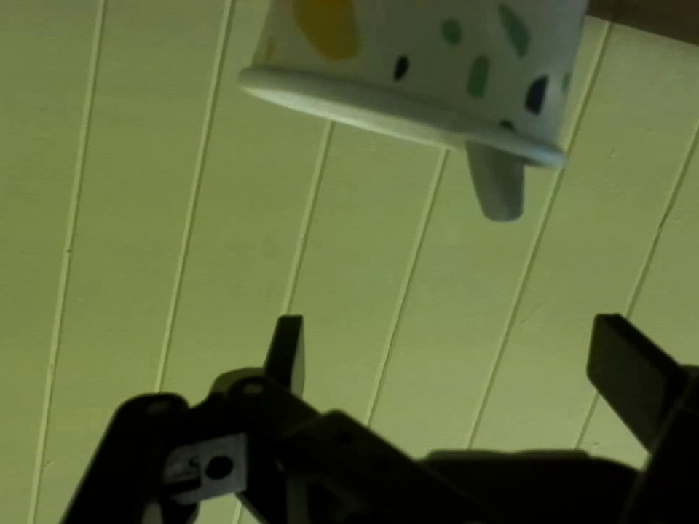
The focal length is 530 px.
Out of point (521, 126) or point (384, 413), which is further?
point (384, 413)

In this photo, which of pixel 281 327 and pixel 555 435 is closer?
pixel 281 327

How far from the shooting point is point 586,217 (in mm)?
379

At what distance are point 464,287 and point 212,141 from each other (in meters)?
0.208

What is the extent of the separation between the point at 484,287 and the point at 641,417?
0.260 metres

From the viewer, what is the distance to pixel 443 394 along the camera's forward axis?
41.0cm

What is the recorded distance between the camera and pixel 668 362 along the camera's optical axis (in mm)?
127

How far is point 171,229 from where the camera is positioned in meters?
0.385

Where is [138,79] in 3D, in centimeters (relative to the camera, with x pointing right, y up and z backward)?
(-14.3, 12.4, -36.2)

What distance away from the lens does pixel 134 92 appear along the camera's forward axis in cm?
36.4

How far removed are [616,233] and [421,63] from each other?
12.91 inches

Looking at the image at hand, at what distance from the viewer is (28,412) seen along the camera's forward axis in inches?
16.48

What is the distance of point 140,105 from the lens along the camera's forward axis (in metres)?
0.366

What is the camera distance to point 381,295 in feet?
1.293

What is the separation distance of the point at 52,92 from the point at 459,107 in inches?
13.87

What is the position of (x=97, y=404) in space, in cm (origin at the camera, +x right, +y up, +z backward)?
(-19.6, -11.1, -41.7)

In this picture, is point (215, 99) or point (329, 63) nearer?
point (329, 63)
